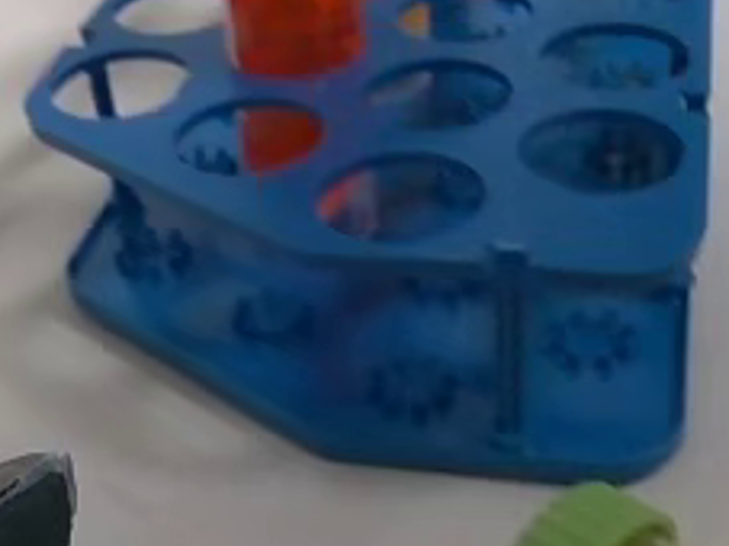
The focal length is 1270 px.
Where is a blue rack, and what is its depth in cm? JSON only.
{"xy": [512, 319], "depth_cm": 19.5}
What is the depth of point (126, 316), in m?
0.250
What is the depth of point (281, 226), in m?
0.204
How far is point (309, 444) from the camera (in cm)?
22.1
